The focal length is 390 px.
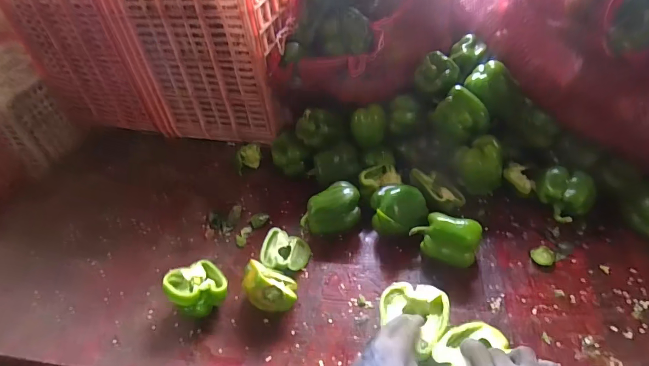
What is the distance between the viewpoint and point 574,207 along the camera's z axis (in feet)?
2.036

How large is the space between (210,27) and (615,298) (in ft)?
2.610

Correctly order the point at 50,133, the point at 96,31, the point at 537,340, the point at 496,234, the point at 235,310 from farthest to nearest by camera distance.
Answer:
1. the point at 50,133
2. the point at 96,31
3. the point at 496,234
4. the point at 235,310
5. the point at 537,340

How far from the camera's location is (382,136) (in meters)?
0.745

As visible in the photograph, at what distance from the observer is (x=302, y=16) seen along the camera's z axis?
756mm

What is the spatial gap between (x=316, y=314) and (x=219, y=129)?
1.665ft

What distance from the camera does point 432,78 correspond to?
673mm

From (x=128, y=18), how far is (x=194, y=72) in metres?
0.161

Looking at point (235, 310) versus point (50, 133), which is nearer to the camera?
point (235, 310)

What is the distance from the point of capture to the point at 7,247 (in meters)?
0.710

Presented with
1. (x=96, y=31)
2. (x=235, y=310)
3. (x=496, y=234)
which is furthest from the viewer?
(x=96, y=31)

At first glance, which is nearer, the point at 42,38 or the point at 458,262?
the point at 458,262

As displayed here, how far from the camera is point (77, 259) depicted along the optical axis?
0.681 metres

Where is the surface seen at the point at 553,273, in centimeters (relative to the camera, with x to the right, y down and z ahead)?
(34.0, 13.4, 57.3)

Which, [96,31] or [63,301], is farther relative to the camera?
[96,31]

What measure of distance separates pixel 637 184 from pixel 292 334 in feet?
1.949

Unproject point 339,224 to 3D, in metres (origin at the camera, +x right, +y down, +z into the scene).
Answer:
(0.025, 0.067, 0.632)

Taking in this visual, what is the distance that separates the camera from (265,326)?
54.2 centimetres

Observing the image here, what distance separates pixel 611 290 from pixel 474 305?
0.650 feet

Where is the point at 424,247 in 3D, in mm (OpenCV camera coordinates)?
(149, 96, 577)

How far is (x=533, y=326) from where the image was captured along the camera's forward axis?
51.3cm

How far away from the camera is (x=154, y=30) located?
79.1cm

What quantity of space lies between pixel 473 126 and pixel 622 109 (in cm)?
20.0
